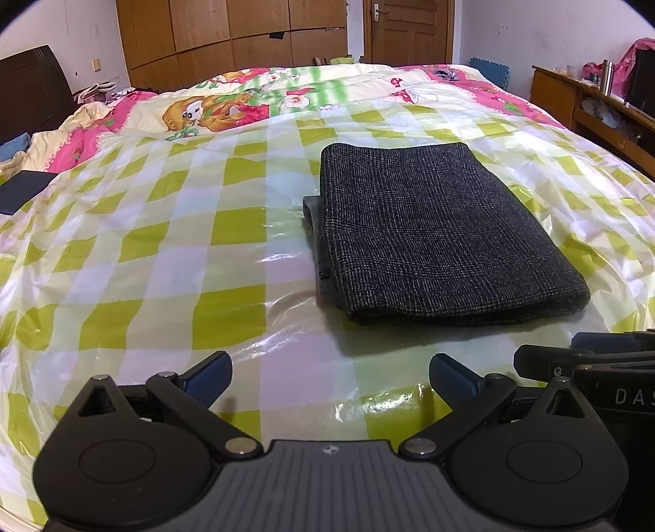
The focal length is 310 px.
Where along the depth axis is pixel (463, 281), counting from the camera?
[A] 327 millimeters
[B] 195 millimeters
[C] 548 millimeters
[D] 920 millimeters
B

how far away is pixel (459, 469) from the camera in this shot
[A] 378 millimeters
[B] 49 millimeters
[C] 97 millimeters
[D] 192 millimeters
B

how far between pixel (117, 125) and pixel (463, 281)
[A] 1132 millimeters
[B] 701 millimeters
A

Pixel (163, 109) from pixel (127, 235), distance?
[A] 1097 millimeters
[B] 635 millimeters
[C] 1895 millimeters
B

Work out how far pixel (470, 241) is from the camera's viewpoint.
[A] 226 millimeters
[B] 81 millimeters
[C] 136 millimeters
[D] 376 millimeters
A

From this vantage point, how far off is pixel (127, 235)?
[A] 286 millimeters
[B] 614 millimeters
[C] 133 millimeters
[D] 1320 millimeters
A

What's the camera's distance to pixel (576, 218)?
[A] 270 millimeters
[B] 134 millimeters
A

